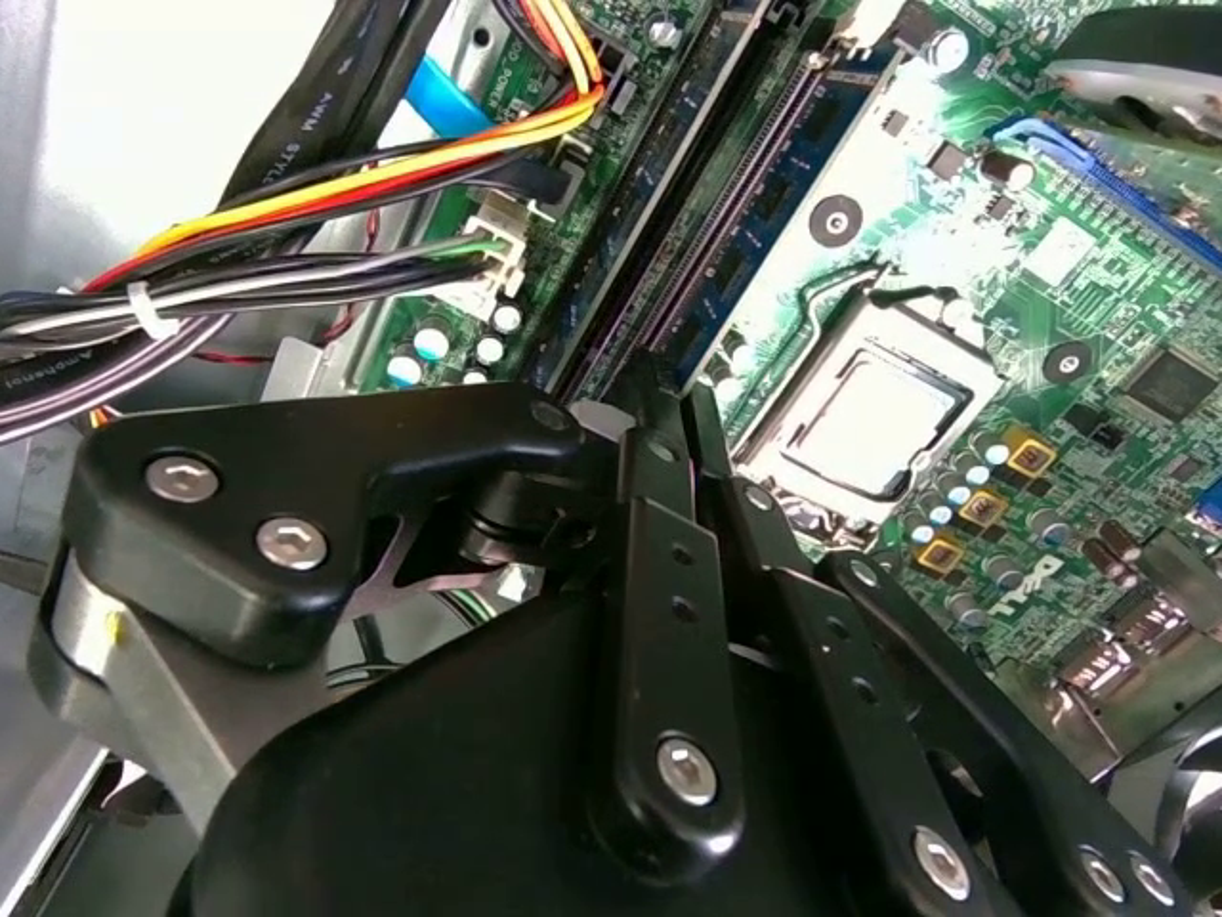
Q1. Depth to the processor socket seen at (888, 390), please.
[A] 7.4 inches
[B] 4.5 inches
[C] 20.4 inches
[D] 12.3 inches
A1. A

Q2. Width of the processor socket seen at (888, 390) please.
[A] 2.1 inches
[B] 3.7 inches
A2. A

